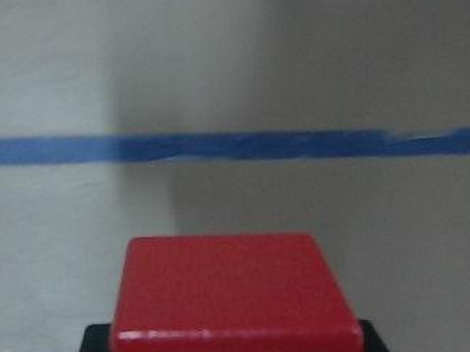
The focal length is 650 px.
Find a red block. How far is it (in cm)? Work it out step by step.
Pixel: (235, 342)
Opposite edges: (111, 346), (361, 346)
Size in the image = 361 - 111 = 250 px
Real size ~ 5.0 cm
Depth = focal length * real size / size in the image = 650 * 5.0 / 250 = 13.0 cm
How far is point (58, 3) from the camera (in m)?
0.220
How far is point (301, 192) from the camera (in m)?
0.234
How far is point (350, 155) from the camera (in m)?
0.231
